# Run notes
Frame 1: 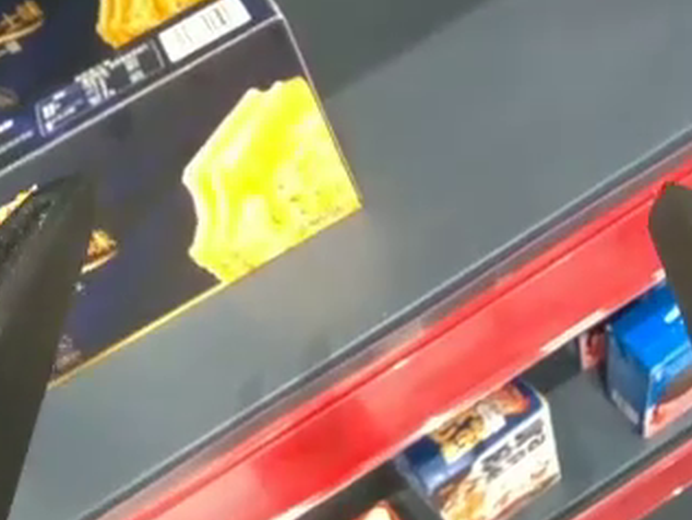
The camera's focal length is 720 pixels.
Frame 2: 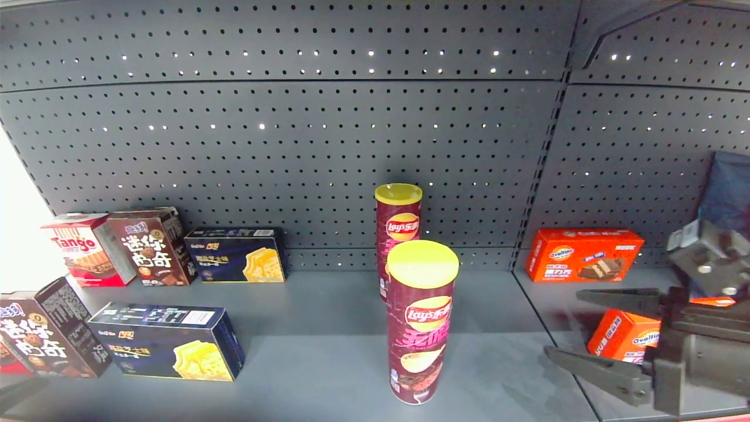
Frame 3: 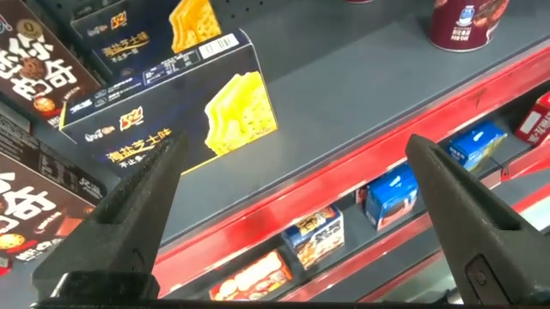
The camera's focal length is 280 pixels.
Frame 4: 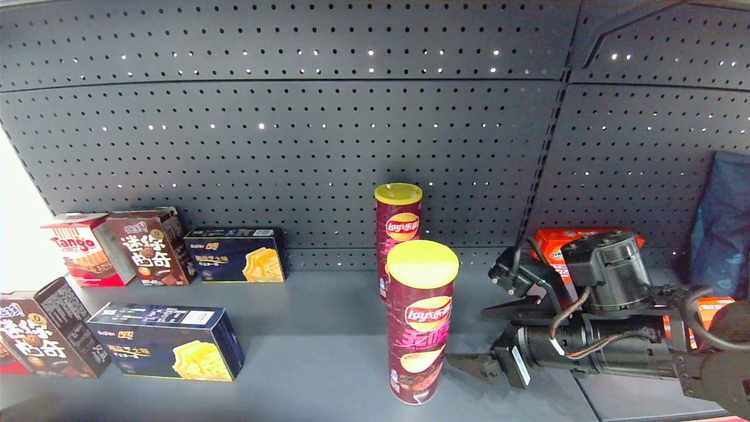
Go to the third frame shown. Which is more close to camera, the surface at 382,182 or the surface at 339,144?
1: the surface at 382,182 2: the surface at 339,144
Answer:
2
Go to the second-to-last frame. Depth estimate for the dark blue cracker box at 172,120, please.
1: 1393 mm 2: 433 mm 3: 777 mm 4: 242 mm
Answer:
4
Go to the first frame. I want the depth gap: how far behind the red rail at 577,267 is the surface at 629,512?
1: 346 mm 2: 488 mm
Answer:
1
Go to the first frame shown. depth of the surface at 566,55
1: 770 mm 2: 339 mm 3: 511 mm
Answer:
2
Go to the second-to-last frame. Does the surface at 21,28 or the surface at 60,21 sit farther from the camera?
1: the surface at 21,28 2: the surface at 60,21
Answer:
2
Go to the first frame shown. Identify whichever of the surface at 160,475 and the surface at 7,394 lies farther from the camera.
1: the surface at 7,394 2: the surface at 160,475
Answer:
2
